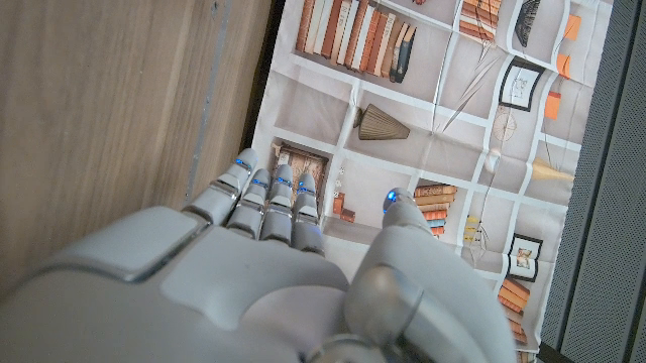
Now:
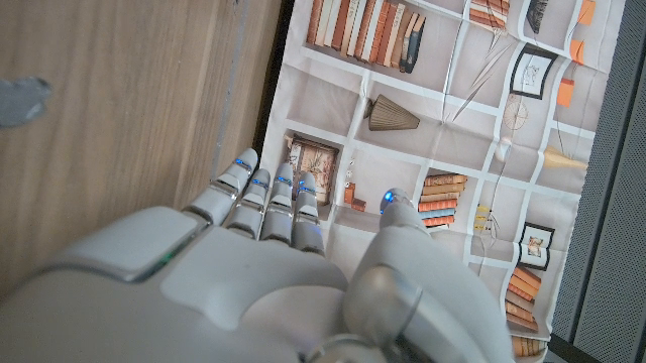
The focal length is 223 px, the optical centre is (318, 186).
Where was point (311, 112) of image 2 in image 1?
[300, 120]
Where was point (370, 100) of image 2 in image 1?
[360, 109]
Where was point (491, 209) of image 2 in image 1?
[480, 220]
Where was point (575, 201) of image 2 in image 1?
[563, 212]
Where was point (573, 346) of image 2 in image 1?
[561, 354]
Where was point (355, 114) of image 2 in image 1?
[345, 123]
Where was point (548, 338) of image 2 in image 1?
[537, 350]
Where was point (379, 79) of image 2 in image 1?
[368, 88]
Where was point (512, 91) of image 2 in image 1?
[501, 103]
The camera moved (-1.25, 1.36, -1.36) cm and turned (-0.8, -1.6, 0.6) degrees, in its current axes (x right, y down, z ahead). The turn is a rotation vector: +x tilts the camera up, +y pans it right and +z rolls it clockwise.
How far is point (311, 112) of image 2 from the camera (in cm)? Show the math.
Match in image 1: (300, 120)
Lens distortion: small
Without the rotation = (300, 120) rotated by (0.8, 1.6, -0.6) degrees = (305, 117)
Disparity in x = 305 − 311 = -6 px, too small to triangulate
Depth ≈ 49.9 cm
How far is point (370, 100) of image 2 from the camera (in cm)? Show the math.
Match in image 1: (360, 109)
Lens distortion: small
Without the rotation = (360, 109) rotated by (0.8, 1.6, -0.6) degrees = (366, 105)
Disparity in y = 105 − 100 = 5 px, too small to triangulate
Depth ≈ 50.7 cm
